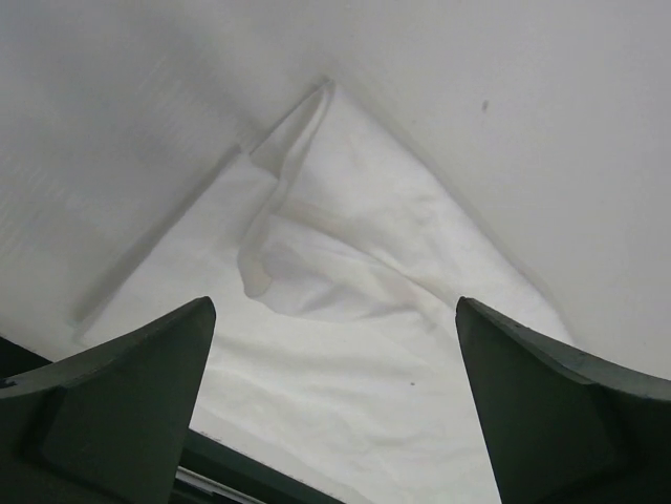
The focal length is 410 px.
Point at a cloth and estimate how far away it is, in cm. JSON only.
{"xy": [333, 256], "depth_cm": 24.6}
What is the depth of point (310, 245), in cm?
23.9
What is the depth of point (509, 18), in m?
0.24
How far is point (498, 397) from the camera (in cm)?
11.1
